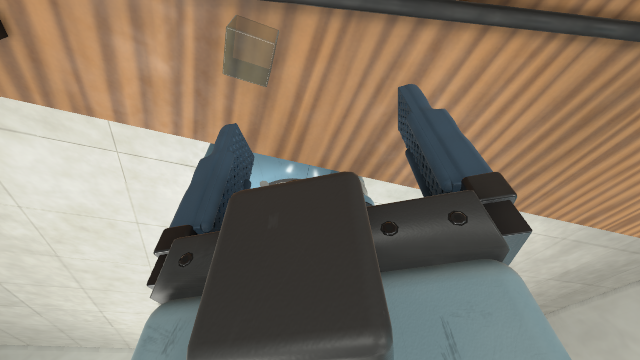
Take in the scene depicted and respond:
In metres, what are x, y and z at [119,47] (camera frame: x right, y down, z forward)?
(-0.289, -0.191, 0.363)

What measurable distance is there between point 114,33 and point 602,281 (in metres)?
5.386

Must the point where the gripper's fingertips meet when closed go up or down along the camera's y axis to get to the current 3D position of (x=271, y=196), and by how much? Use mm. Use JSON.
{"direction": "down", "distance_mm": 37}

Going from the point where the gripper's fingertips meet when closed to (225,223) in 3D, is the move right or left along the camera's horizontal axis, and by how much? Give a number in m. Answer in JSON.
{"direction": "left", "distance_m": 0.020}

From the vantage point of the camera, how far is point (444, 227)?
0.065 metres

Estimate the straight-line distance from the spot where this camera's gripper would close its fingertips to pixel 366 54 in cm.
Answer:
28.5

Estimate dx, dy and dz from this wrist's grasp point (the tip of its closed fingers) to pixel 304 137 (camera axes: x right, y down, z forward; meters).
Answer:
(-0.029, -0.048, 0.331)

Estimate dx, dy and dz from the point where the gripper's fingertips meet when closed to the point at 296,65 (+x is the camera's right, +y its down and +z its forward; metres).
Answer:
(-0.036, -0.143, 0.235)

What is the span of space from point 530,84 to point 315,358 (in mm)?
562

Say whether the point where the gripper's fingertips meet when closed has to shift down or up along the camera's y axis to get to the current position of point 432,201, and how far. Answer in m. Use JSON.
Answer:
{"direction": "down", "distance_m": 0.040}

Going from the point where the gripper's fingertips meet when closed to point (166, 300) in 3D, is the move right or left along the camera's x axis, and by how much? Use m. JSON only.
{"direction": "left", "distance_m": 0.043}

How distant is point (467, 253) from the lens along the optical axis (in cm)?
6.0

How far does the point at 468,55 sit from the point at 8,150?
2451mm

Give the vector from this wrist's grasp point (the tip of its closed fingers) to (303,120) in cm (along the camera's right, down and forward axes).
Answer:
(-2.9, -7.5, 30.4)

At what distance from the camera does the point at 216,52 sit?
0.372 meters

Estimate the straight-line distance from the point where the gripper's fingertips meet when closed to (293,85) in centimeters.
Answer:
28.8

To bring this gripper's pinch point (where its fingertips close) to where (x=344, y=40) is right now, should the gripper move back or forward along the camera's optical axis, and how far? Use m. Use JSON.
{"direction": "forward", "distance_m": 0.213}

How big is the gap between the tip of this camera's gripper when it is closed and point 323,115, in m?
0.310

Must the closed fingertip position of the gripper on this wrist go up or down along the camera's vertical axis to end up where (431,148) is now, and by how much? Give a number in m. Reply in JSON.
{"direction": "down", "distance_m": 0.021}

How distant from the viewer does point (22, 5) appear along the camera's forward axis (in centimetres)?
32.4
